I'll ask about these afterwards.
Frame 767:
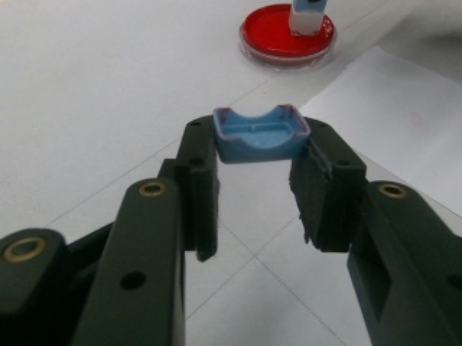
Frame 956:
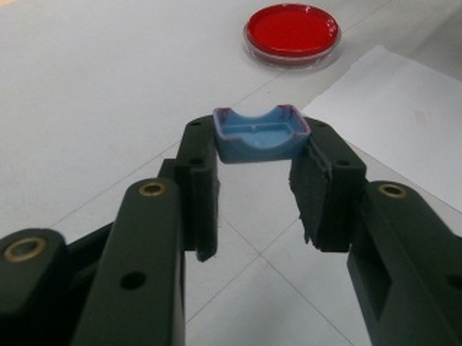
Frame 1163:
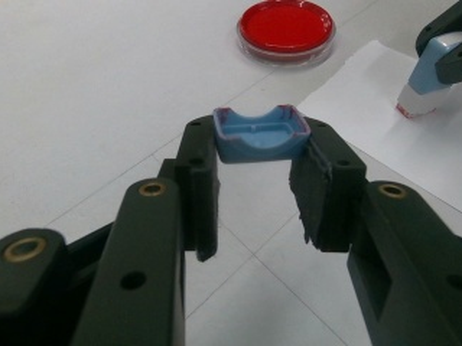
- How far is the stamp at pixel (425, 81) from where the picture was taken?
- 18.3 centimetres
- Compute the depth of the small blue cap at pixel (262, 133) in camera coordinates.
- 10.8 centimetres
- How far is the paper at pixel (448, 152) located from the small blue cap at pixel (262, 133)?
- 14.7 centimetres
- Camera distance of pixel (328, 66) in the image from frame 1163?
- 24.2 centimetres
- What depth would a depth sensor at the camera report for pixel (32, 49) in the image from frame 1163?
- 27.7 centimetres
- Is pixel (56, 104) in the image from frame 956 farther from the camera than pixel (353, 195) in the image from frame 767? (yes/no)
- Yes
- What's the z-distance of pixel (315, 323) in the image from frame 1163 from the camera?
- 13.9 centimetres
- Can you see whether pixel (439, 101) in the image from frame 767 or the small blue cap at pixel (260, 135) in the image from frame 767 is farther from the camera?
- Pixel (439, 101) in the image from frame 767
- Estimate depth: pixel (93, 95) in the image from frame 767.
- 23.8 centimetres
